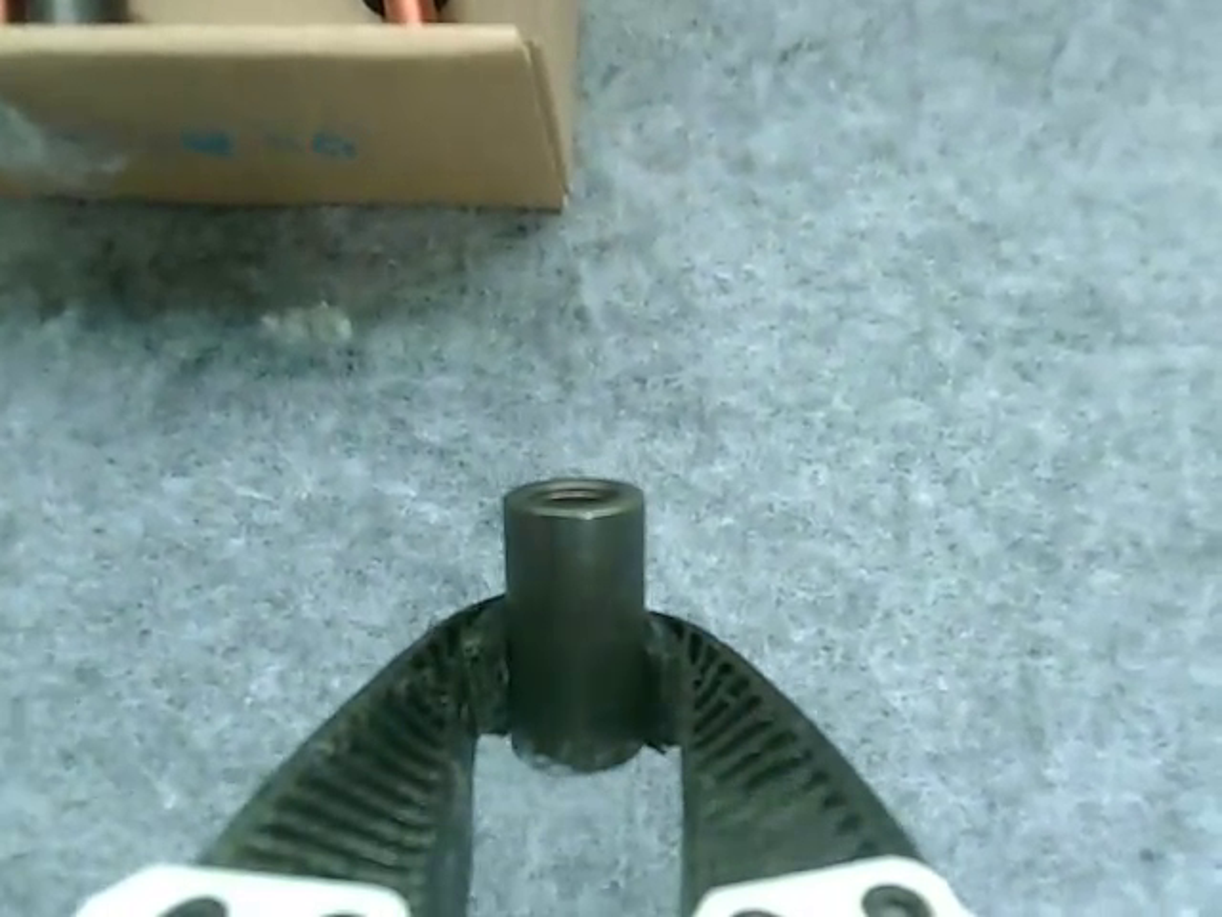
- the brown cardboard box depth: 13.8 cm
